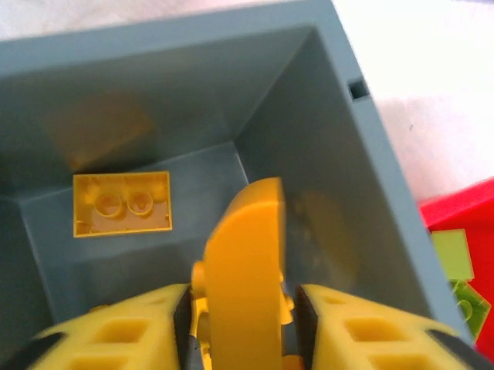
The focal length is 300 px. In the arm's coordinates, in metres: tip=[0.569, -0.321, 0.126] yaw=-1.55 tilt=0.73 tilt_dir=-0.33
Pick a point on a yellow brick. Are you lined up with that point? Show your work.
Yellow brick: at (121, 204)
Spot straight below the gripper: (245, 300)
Offset right in the image: about -0.044 m
Offset up in the image: about 0.039 m
Image right, in the arm's axes = (cos(yaw), sin(yaw)) = (cos(-1.55), sin(-1.55)) = (0.021, -1.000)
Image up, in the arm's axes = (-sin(yaw), cos(yaw)) = (1.000, 0.021)
Move = offset right * image right + offset up * image up = -0.044 * (0.021, -1.000) + 0.039 * (1.000, 0.021) = (0.038, 0.045) m
New position = tip + move = (0.569, -0.321) + (0.038, 0.045) = (0.607, -0.276) m
Length of the move = sqrt(0.038^2 + 0.045^2) = 0.059 m
Lined up (within 0.02 m)? 0.059 >= 0.02, so no
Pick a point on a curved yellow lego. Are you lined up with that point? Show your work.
Curved yellow lego: at (247, 261)
Spot straight below the gripper: (245, 300)
Offset right in the image: about -0.005 m
Offset up in the image: about 0.012 m
Image right, in the arm's axes = (cos(yaw), sin(yaw)) = (cos(-1.55), sin(-1.55)) = (0.021, -1.000)
Image up, in the arm's axes = (-sin(yaw), cos(yaw)) = (1.000, 0.021)
Move = offset right * image right + offset up * image up = -0.005 * (0.021, -1.000) + 0.012 * (1.000, 0.021) = (0.012, 0.005) m
New position = tip + move = (0.569, -0.321) + (0.012, 0.005) = (0.581, -0.316) m
Length of the move = sqrt(0.012^2 + 0.005^2) = 0.013 m
Lined up (within 0.02 m)? 0.013 < 0.02, so yes
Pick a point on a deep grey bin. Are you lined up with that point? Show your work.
Deep grey bin: at (323, 154)
Spot straight below the gripper: (245, 300)
Offset right in the image: about 0.033 m
Offset up in the image: about 0.050 m
Image right, in the arm's axes = (cos(yaw), sin(yaw)) = (cos(-1.55), sin(-1.55)) = (0.021, -1.000)
Image up, in the arm's axes = (-sin(yaw), cos(yaw)) = (1.000, 0.021)
Move = offset right * image right + offset up * image up = 0.033 * (0.021, -1.000) + 0.050 * (1.000, 0.021) = (0.051, -0.032) m
New position = tip + move = (0.569, -0.321) + (0.051, -0.032) = (0.620, -0.353) m
Length of the move = sqrt(0.051^2 + (-0.032)^2) = 0.060 m
Lined up (within 0.02 m)? 0.060 >= 0.02, so no
